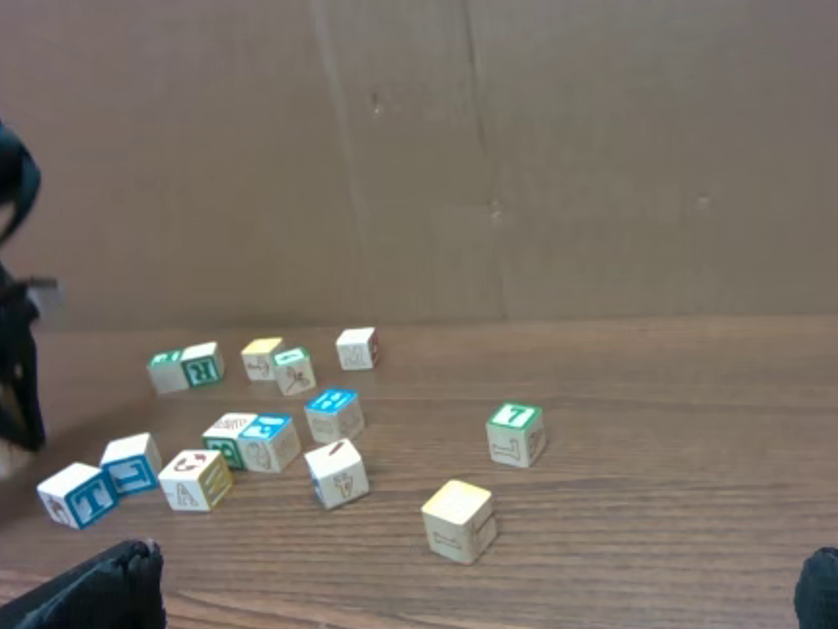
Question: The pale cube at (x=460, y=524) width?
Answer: about 4.6 cm

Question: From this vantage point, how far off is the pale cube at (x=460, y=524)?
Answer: about 34.0 cm

